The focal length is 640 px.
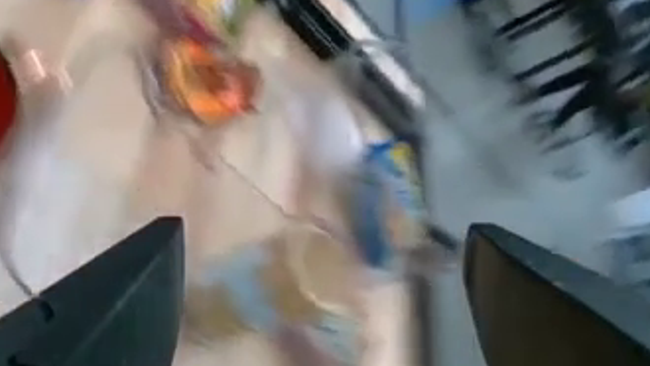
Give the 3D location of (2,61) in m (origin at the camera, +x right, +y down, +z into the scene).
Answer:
(-0.177, -0.066, 0.332)

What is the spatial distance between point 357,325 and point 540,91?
478.8 cm

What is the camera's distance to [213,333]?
1.489 feet

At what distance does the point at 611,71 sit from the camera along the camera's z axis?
188.09 inches

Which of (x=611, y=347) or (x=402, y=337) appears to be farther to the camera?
(x=402, y=337)

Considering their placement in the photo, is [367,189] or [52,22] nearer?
[52,22]

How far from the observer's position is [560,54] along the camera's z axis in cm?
489.5

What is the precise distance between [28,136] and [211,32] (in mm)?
221

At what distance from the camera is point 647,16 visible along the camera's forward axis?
181.65 inches

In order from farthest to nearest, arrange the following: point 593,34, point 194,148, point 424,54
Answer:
1. point 593,34
2. point 424,54
3. point 194,148

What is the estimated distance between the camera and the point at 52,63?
44.7cm

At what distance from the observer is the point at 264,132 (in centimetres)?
64.8

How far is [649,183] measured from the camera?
4.723m

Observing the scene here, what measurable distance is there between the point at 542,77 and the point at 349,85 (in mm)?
4490

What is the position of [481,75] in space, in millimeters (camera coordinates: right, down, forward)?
(1174, -821, 4925)

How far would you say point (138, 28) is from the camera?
1.787 feet

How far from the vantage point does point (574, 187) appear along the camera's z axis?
4.901 m

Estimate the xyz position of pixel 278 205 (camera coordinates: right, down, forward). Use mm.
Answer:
(-46, 21, 621)

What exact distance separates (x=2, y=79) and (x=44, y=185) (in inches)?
3.78

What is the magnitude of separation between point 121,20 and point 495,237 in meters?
0.495

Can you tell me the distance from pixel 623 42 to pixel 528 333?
17.005ft

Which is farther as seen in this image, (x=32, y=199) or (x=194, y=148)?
(x=194, y=148)

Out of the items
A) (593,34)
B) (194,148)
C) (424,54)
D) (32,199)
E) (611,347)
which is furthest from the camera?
(593,34)
